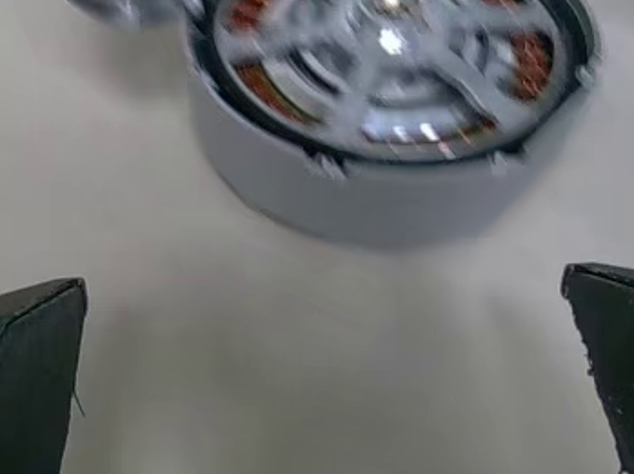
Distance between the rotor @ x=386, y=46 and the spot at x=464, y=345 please 6.3 centimetres
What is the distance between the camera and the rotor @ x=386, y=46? 15.2 centimetres
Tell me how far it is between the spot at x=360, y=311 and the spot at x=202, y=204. 4.0 centimetres
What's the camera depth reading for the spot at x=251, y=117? 14.1 centimetres
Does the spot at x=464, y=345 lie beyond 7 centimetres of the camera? yep
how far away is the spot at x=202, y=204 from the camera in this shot 15.3 centimetres
